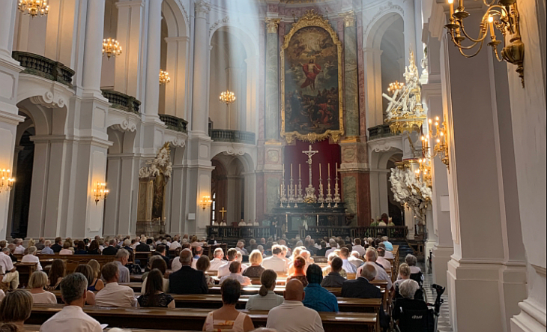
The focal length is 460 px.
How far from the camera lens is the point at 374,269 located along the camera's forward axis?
220 inches

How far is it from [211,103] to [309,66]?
677 cm

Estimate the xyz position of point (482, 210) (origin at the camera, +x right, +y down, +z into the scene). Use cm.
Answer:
(244, 52, 541)

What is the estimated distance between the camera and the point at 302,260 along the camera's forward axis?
5605 millimetres

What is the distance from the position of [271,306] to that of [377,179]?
19.6 meters

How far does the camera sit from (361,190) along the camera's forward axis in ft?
74.9

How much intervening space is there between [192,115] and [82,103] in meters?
8.33

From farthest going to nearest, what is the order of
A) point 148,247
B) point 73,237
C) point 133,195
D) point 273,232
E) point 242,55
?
point 242,55 → point 273,232 → point 133,195 → point 73,237 → point 148,247

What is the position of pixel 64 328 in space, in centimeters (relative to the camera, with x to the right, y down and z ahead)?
(-125, 97, 276)

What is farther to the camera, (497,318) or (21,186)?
(21,186)

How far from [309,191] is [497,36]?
55.8 ft

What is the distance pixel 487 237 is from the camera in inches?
213

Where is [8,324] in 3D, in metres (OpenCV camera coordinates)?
(-1.42, 0.85, 2.48)

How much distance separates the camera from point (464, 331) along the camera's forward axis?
5266 millimetres

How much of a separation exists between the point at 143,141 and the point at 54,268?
515 inches

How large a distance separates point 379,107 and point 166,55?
36.0 ft

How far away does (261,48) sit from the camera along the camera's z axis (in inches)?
965

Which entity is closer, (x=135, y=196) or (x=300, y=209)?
(x=135, y=196)

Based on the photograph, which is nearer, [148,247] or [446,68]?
[446,68]

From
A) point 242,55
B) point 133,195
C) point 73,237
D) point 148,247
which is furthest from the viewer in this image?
point 242,55

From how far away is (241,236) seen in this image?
20.1 m

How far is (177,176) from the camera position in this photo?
70.1 feet

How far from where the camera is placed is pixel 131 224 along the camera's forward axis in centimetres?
1719
